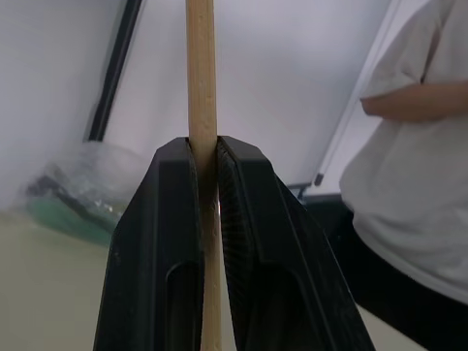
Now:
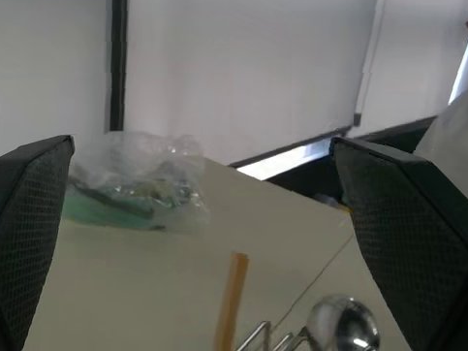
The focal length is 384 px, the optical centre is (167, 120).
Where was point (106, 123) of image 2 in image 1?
[86, 132]
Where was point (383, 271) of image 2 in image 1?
on the gripper
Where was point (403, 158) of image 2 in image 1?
on the gripper
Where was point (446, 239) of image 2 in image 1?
on the gripper
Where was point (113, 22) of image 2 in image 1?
[119, 36]
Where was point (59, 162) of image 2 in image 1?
on the gripper
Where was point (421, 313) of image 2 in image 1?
on the gripper
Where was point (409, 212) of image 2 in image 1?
on the gripper
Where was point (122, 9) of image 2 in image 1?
[131, 25]
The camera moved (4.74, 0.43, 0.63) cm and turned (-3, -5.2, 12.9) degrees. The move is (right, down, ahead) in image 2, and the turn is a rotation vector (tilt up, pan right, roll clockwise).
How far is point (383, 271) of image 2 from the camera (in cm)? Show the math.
Same point in image 1: it moves with the camera, so can't triangulate
Depth by eye ≈ 8.0 cm
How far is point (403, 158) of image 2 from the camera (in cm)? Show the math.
Same point in image 1: it moves with the camera, so can't triangulate
Depth by eye ≈ 8.0 cm
